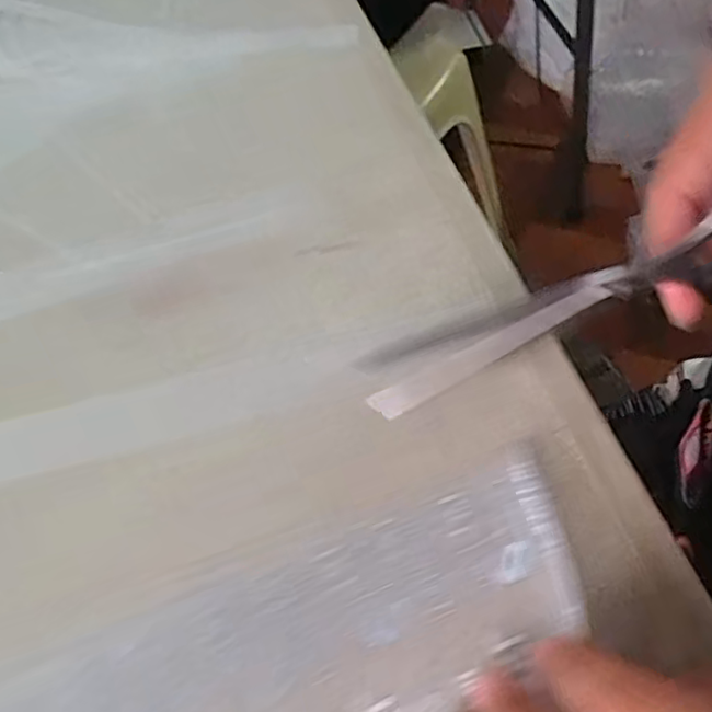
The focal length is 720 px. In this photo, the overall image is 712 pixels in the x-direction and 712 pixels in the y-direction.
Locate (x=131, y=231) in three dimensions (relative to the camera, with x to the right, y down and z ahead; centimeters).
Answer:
(-9.8, -5.7, 37.5)

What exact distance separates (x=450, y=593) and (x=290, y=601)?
0.056m

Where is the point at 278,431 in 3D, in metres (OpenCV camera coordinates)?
(-0.027, 0.031, 0.301)

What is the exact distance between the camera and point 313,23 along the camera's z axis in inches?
16.83

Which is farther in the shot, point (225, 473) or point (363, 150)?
point (363, 150)

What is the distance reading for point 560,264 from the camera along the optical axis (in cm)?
116.6

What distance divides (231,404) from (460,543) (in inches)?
4.46

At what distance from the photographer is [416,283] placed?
314mm

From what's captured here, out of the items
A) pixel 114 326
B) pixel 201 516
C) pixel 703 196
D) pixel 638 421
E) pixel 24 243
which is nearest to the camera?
pixel 703 196

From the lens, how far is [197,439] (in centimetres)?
31.0

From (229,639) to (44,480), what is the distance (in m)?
0.107

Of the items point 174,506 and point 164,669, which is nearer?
point 164,669

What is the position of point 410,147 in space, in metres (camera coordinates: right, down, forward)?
(0.030, -0.101, 0.360)

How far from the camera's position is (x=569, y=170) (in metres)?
1.251

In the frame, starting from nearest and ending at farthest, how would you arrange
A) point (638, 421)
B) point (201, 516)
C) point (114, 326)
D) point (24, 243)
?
point (201, 516), point (114, 326), point (24, 243), point (638, 421)

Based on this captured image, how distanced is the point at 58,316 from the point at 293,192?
11.5 cm

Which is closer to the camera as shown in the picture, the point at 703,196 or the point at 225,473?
the point at 703,196

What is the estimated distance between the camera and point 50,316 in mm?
358

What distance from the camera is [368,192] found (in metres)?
0.351

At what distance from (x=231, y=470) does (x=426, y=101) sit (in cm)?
66.5

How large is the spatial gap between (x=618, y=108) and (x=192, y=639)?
0.895 m

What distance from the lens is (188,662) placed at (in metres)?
0.261

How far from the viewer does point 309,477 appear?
287 millimetres
